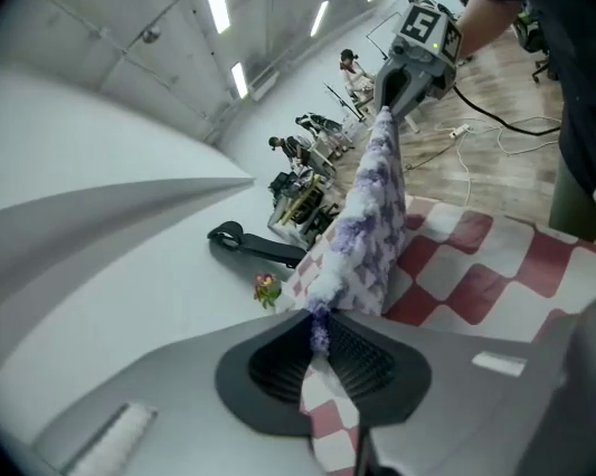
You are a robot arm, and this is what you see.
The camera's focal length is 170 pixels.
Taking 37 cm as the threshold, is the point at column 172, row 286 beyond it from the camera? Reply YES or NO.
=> YES
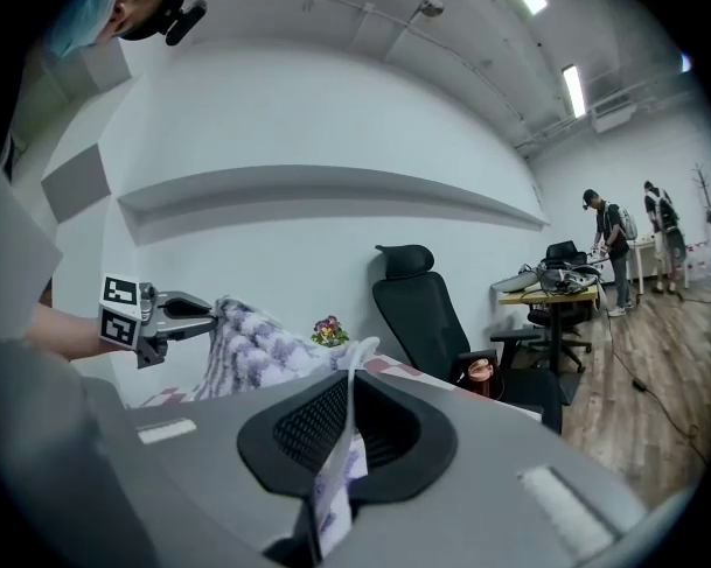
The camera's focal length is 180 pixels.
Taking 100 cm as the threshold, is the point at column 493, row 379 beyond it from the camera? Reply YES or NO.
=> NO
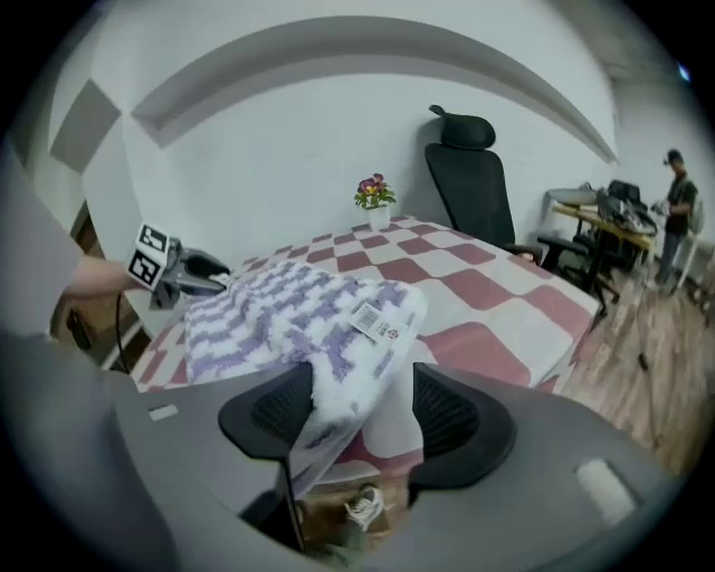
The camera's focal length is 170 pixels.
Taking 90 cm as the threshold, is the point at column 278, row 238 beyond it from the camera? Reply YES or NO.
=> NO
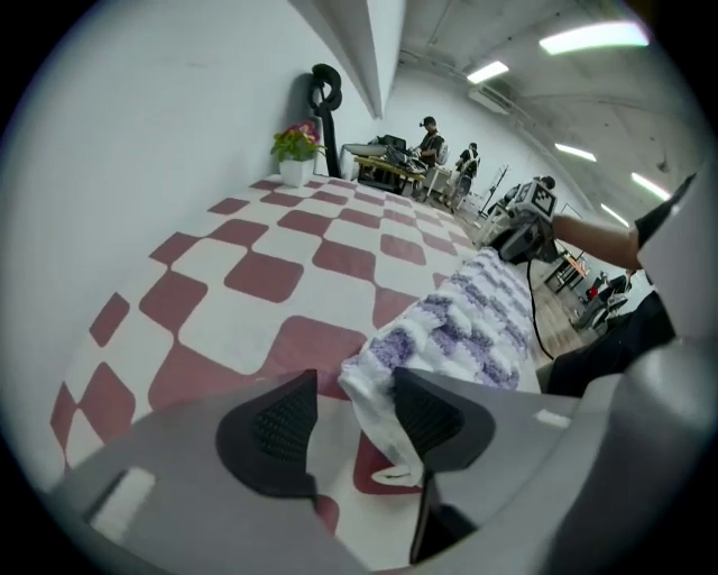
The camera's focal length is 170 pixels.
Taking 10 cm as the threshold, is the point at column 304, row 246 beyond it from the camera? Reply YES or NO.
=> YES
